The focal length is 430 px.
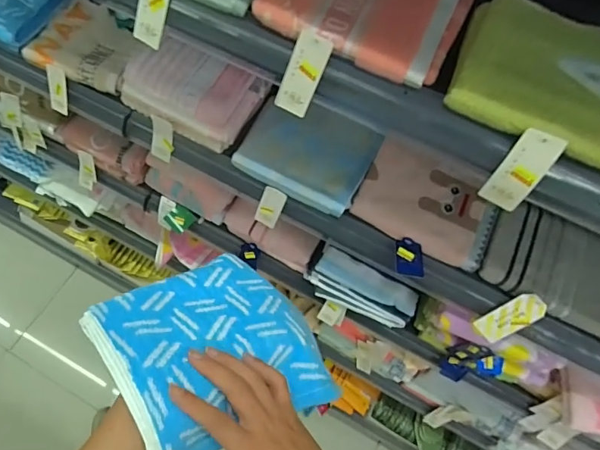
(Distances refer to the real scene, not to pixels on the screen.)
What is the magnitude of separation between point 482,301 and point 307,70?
16.44 inches

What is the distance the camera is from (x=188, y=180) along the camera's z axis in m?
0.832

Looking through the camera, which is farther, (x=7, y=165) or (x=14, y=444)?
(x=14, y=444)

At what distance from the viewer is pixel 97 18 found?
27.97 inches

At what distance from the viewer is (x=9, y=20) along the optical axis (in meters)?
0.667

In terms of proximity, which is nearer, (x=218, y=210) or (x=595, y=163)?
(x=595, y=163)

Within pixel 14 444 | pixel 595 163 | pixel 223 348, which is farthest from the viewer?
pixel 14 444

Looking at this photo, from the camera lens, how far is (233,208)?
0.845 metres

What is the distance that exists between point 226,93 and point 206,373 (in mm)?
415

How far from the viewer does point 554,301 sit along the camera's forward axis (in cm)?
62.7

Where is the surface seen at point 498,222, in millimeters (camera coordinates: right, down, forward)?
(282, 0, 682)

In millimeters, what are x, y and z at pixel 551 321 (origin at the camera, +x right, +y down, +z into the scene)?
(337, 136, 641)

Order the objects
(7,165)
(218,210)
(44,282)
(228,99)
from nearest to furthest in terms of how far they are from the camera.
1. (228,99)
2. (218,210)
3. (7,165)
4. (44,282)

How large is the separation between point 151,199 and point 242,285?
1.735 feet

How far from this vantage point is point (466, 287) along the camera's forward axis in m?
0.662

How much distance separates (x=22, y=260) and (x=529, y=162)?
5.911 ft

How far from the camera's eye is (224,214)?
2.811 ft

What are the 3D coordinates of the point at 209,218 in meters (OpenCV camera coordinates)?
(-0.190, -0.012, 0.863)

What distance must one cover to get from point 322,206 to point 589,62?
322 millimetres

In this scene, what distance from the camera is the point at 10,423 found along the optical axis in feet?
4.380

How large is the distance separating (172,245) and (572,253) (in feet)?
2.751

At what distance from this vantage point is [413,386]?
3.582 feet

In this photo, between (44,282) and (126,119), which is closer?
(126,119)
